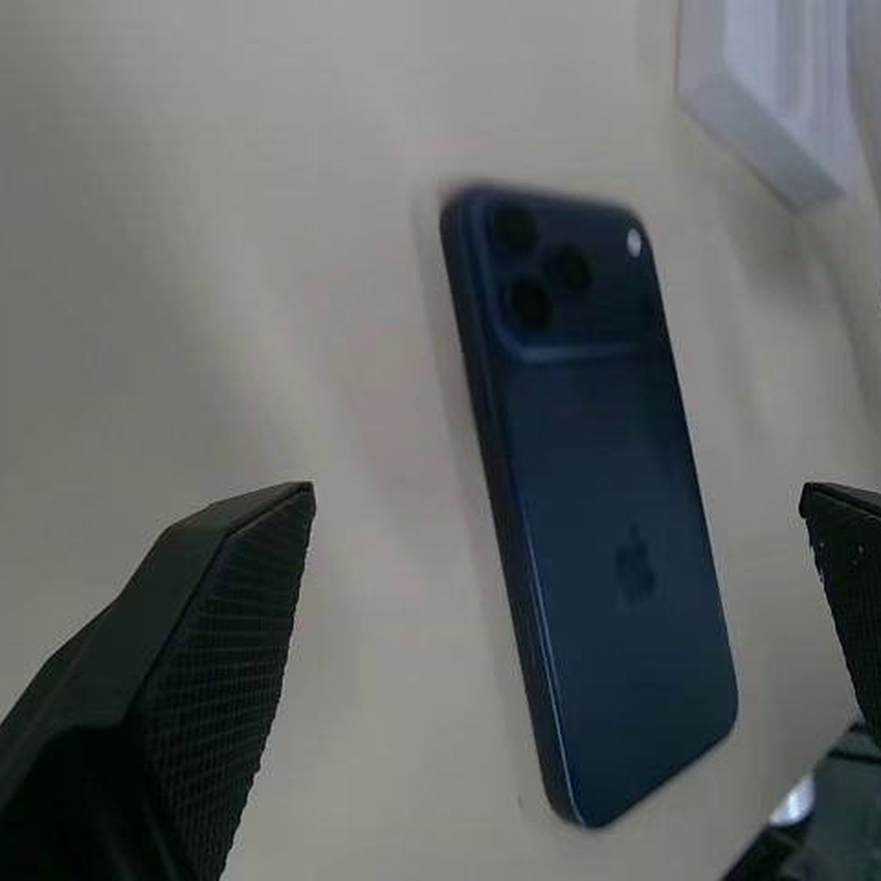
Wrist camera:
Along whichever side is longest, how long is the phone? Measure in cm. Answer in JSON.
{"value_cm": 16.7}
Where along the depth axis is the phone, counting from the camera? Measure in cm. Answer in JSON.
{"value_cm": 19.6}
